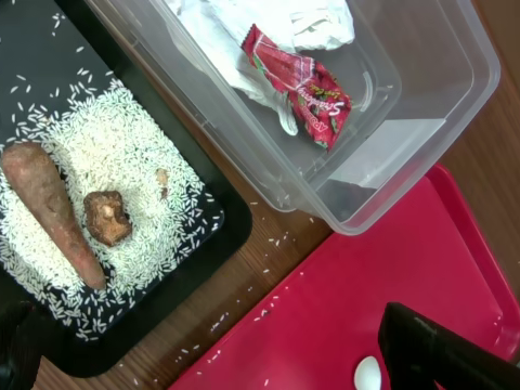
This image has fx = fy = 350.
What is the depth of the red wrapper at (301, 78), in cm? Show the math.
Physical span: about 3.8 cm
Opposite edges: (285, 92), (319, 64)
Span in the image = sqrt((319 - 285)^2 + (92 - 64)^2) = 44 px
Distance from the camera = focal length * physical span / span in the image = 350 * 3.8 / 44 = 30.2 cm
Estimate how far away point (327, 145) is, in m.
0.326
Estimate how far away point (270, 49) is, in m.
0.275
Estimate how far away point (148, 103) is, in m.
0.286
